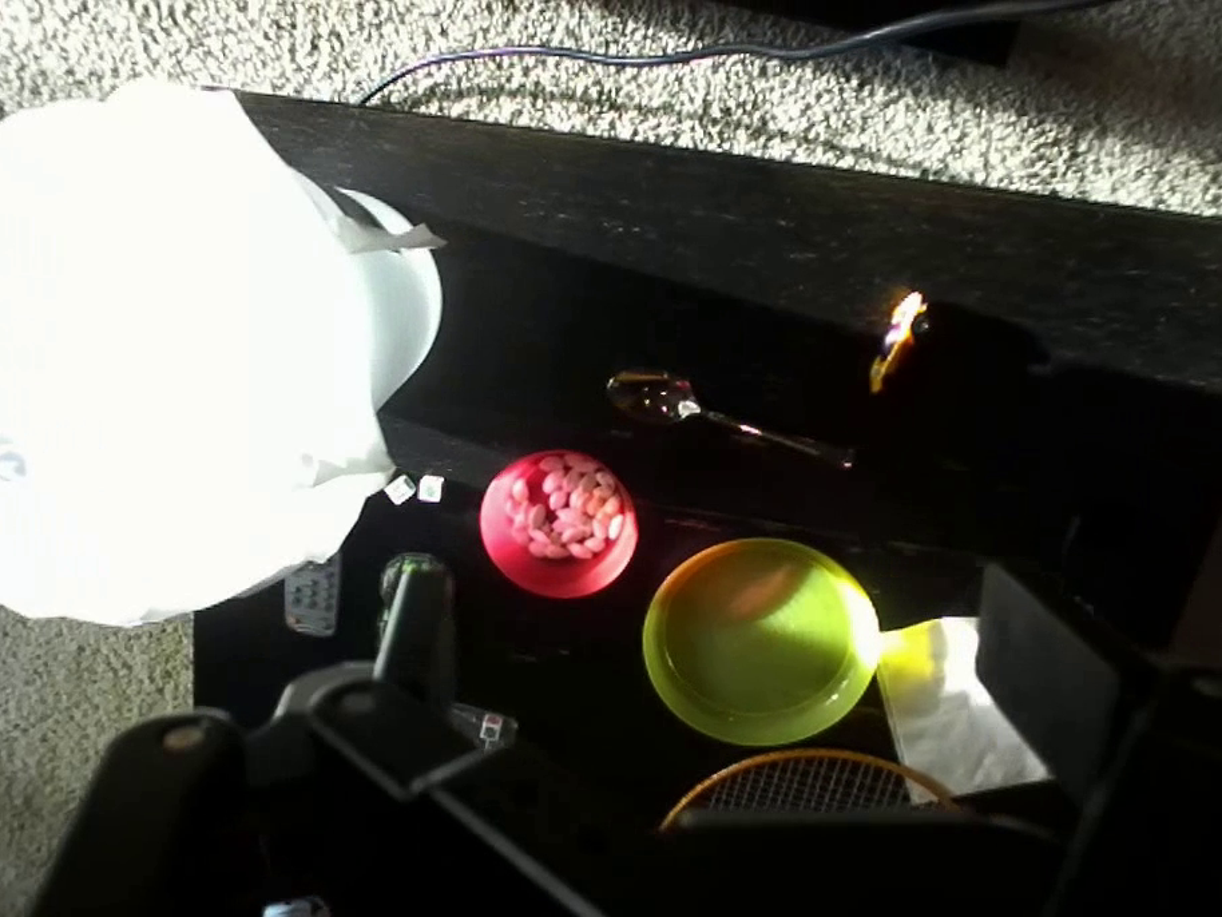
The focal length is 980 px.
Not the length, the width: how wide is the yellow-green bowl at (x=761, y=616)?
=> Roughly 0.192 meters.
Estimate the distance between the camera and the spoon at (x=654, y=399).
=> Roughly 0.765 meters.
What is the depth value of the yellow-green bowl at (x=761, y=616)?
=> Roughly 0.813 meters.
